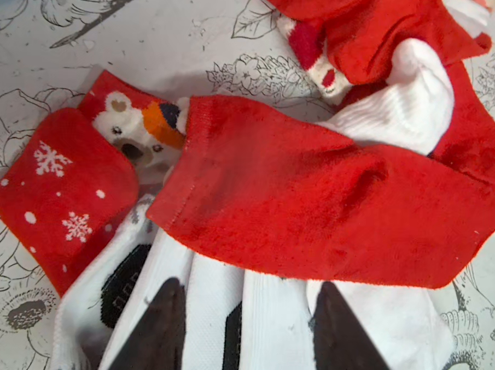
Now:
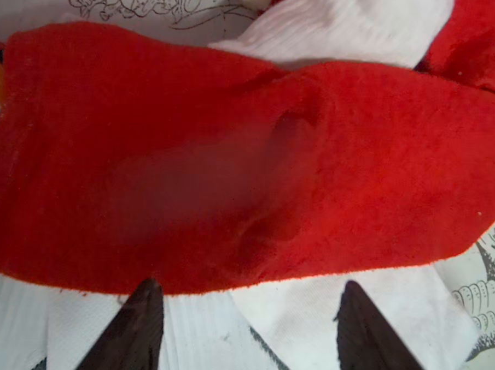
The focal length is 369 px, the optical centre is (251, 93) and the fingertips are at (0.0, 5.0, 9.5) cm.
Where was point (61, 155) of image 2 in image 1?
[225, 178]
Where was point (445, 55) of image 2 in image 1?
[442, 150]
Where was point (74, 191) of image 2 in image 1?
[239, 200]
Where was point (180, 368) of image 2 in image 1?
[261, 347]
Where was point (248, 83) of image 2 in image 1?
[339, 150]
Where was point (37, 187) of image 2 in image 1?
[215, 195]
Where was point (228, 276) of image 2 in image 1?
[320, 270]
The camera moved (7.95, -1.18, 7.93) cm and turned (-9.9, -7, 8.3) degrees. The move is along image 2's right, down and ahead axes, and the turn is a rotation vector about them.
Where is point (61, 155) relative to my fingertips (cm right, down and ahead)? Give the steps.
In image 1: (225, 178)
Lens distortion: small
With the camera's turn undone = (225, 178) rotated by (9.9, 7, -8.3) degrees = (278, 113)
Disparity in x = 278 − 61 = 217 px
Pixels from centre = 278 − 251 = 27 px
Depth = (focal length × move right − pixels from centre × move ahead) / disparity = (369 × 7.95 − 27 × 7.93) / 217 = (2933.55 − 214.11) / 217 = 2719.44 / 217 = 12.5 cm
Right of the camera = (x − centre x) × depth / focal length = (61 − 251) × 12.5 / 369 = -6.4 cm
Down from the camera = (y − centre y) × depth / focal length = (155 − 93) × 12.5 / 369 = 2.1 cm
Offset = (right, down, depth) − fingertips = (-6.4, 2.1, 12.5) − (0.0, 5.0, 9.5) = (-6.4, -2.9, 3.0) cm
Between the fingers? no
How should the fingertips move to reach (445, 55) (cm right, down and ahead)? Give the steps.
In image 1: (442, 150)
Lens distortion: small
With the camera's turn undone = (442, 150) rotated by (9.9, 7, -8.3) degrees = (504, 54)
Disparity in x = 504 − 445 = 59 px
Pixels from centre = 504 − 251 = 253 px
Depth = (focal length × move right − pixels from centre × move ahead) / disparity = (369 × 7.95 − 253 × 7.93) / 59 = (2933.55 − 2006.29) / 59 = 927.26 / 59 = 15.7 cm
Right of the camera = (x − centre x) × depth / focal length = (445 − 251) × 15.7 / 369 = 8.3 cm
Down from the camera = (y − centre y) × depth / focal length = (55 − 93) × 15.7 / 369 = -1.6 cm
Offset = (right, down, depth) − fingertips = (8.3, -1.6, 15.7) − (0.0, 5.0, 9.5) = (8.3, -6.6, 6.2) cm
Between the fingers? no
